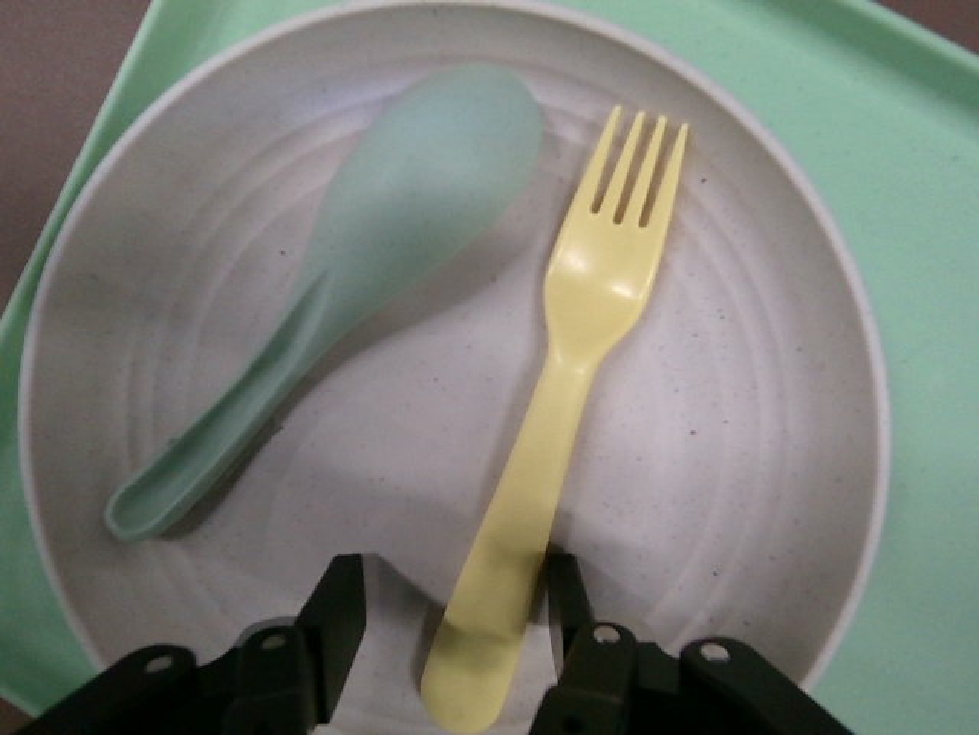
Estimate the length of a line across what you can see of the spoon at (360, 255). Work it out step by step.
Actual size ≈ 15.3 cm
Edge pixels: (117, 537), (516, 77)
Size in the image = √((516 − 117)² + (537 − 77)²) = 609 px
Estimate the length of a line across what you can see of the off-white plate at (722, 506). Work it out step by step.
Actual size ≈ 20.4 cm
Edge pixels: (23, 415), (868, 307)
Size in the image = √((868 − 23)² + (415 − 307)²) = 852 px
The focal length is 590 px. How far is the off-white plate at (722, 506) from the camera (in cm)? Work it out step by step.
Distance from the camera = focal length × actual size / size in the image = 590 × 20.4 / 852 = 14.1 cm
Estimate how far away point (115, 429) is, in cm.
15.6
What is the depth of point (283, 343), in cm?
15.0
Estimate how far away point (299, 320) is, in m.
0.146
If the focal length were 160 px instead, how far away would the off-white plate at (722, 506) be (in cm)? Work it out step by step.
Distance from the camera = focal length × actual size / size in the image = 160 × 20.4 / 852 = 3.8 cm
